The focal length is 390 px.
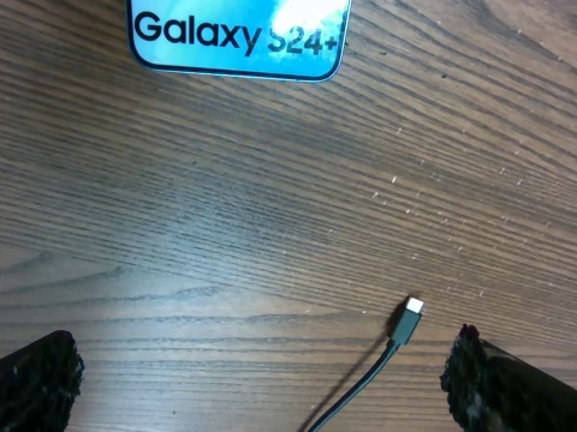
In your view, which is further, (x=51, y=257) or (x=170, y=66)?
(x=51, y=257)

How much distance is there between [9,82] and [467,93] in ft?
0.591

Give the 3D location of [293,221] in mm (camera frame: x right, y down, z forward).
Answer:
(2, 3, 185)

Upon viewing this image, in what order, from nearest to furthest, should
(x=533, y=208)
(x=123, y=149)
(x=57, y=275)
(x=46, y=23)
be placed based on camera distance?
1. (x=46, y=23)
2. (x=123, y=149)
3. (x=57, y=275)
4. (x=533, y=208)

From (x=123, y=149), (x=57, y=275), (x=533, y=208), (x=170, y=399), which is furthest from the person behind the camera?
(x=170, y=399)

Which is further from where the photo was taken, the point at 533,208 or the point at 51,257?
the point at 533,208

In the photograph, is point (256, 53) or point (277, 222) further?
point (277, 222)

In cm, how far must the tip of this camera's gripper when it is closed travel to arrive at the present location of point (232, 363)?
14.1

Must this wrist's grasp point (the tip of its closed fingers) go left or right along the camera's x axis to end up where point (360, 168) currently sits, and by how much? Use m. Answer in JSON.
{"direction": "right", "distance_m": 0.037}

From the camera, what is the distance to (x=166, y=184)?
0.166 m

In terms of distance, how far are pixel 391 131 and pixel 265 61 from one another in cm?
6.4

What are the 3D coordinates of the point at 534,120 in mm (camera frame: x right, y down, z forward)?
(111, -43, 180)

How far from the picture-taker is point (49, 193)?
0.159 meters

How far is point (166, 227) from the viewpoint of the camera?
176 mm

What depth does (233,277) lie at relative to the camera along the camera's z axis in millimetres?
195

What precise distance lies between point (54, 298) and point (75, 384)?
110 mm

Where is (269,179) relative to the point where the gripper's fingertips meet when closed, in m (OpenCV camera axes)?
(-0.003, -0.050, 0.077)

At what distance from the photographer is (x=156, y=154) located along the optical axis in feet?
0.521

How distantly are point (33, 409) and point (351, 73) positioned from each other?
0.147 metres

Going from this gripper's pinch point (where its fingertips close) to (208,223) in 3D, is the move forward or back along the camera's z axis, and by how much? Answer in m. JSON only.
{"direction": "forward", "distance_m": 0.083}

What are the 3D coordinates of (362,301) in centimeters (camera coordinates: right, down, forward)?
(4.0, 4.7, 21.6)

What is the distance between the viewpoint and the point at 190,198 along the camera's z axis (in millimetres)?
171

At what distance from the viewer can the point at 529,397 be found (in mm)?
72

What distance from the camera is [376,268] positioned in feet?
0.677

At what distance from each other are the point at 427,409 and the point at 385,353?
8.6 centimetres

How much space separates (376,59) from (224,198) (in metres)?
0.085

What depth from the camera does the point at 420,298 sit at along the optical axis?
22.2 centimetres
